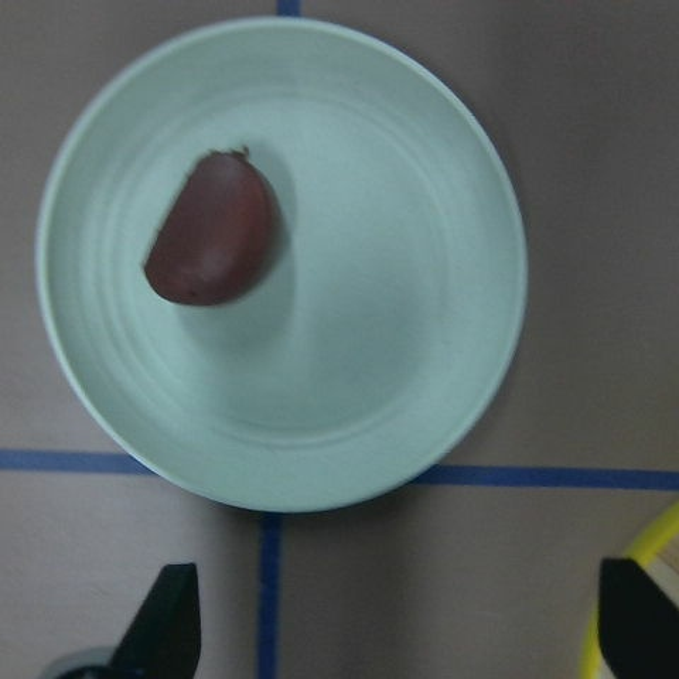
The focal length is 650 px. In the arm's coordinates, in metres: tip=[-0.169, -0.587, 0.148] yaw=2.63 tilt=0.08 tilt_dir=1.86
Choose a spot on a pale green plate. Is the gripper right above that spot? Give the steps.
Pale green plate: at (306, 395)
Where the gripper would land: (353, 417)
Error right in the image ≈ -0.022 m
Error up in the image ≈ 0.011 m
Image right, in the arm's axes = (cos(yaw), sin(yaw)) = (cos(2.63), sin(2.63)) = (-0.872, 0.490)
Image up, in the arm's axes = (-sin(yaw), cos(yaw)) = (-0.490, -0.872)
Move = error right × image right + error up × image up = -0.022 × (-0.872, 0.490) + 0.011 × (-0.490, -0.872) = (0.014, -0.020) m
Goal = tip + move = (-0.169, -0.587) + (0.014, -0.020) = (-0.155, -0.607) m
Length of the move = √(0.014² + (-0.020)²) = 0.024 m
Lined up (within 0.02 m)? 0.024 ≥ 0.02, so no
